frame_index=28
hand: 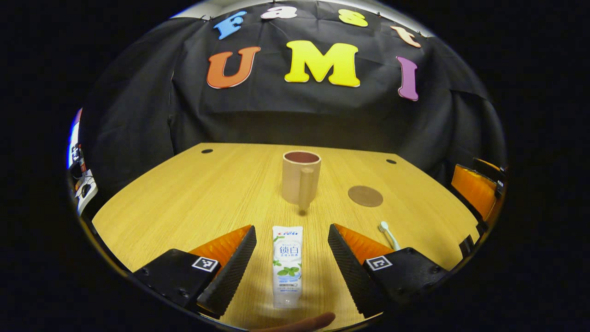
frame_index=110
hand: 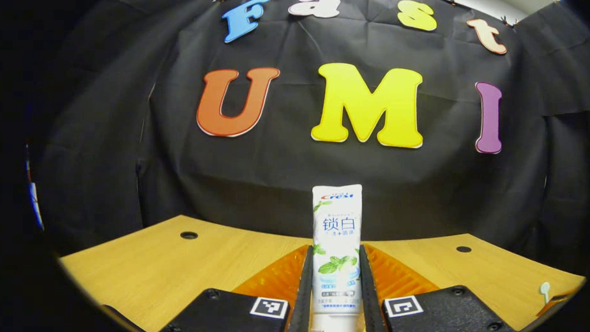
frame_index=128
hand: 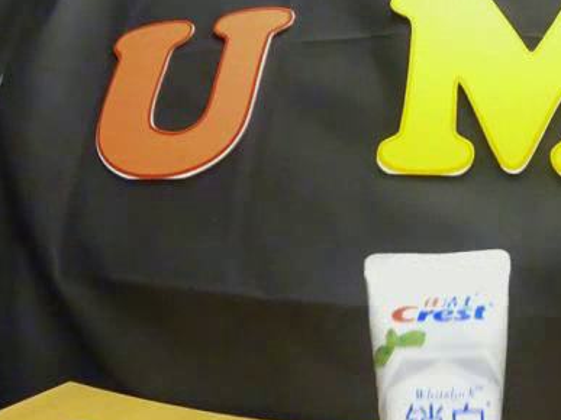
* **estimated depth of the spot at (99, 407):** 0.54 meters
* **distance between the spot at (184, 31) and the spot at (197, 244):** 0.35 meters
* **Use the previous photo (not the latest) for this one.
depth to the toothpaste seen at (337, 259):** 0.11 meters
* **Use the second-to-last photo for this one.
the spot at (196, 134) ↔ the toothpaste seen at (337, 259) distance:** 0.67 meters
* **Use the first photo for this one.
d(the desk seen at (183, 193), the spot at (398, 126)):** 0.92 meters
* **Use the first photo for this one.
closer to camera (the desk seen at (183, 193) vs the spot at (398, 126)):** the desk seen at (183, 193)
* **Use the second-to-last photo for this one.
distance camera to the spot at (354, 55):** 0.56 meters
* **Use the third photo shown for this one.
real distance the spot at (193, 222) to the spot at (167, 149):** 0.12 meters
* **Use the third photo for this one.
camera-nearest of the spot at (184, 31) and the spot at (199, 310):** the spot at (199, 310)
